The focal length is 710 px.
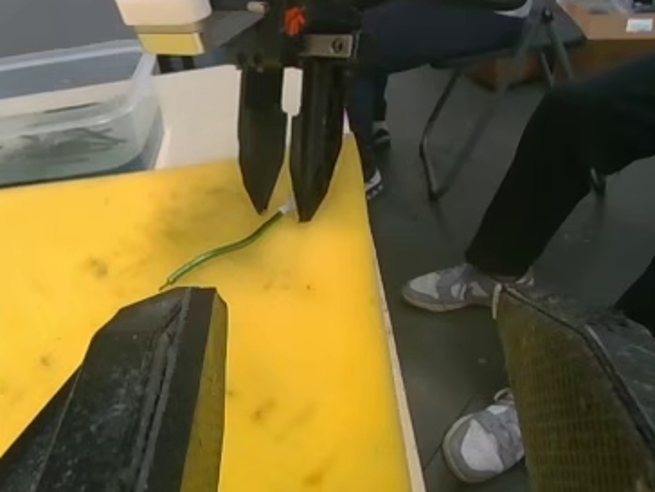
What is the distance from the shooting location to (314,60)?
0.305 meters

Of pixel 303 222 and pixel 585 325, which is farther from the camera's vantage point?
pixel 303 222

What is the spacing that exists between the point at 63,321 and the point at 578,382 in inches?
10.55

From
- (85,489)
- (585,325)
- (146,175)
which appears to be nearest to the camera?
(85,489)

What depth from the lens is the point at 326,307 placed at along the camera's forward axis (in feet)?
0.956

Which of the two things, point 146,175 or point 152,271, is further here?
point 146,175

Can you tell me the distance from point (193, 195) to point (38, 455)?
329 mm

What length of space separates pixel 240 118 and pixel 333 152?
5.2 cm

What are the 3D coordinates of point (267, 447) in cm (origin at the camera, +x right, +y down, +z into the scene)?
(-2.0, 6.7, 23.3)

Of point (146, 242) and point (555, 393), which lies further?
point (146, 242)

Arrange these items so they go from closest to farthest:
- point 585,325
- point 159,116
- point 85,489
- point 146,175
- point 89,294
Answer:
1. point 85,489
2. point 585,325
3. point 89,294
4. point 146,175
5. point 159,116

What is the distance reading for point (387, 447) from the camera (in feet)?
0.751

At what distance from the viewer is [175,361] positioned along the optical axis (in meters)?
0.069

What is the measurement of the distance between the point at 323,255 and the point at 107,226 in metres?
0.122

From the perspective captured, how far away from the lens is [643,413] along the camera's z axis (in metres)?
0.064

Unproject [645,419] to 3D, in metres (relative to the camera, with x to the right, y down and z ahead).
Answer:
(0.028, 0.015, 0.064)

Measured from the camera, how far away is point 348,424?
0.782 ft

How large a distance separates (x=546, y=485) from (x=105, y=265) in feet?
0.928

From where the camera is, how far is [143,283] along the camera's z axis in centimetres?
31.9

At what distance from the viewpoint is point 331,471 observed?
22.3 cm

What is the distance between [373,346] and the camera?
270 millimetres

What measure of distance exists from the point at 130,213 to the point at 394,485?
221 mm

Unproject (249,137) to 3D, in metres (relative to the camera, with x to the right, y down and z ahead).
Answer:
(-0.039, -0.053, 0.349)
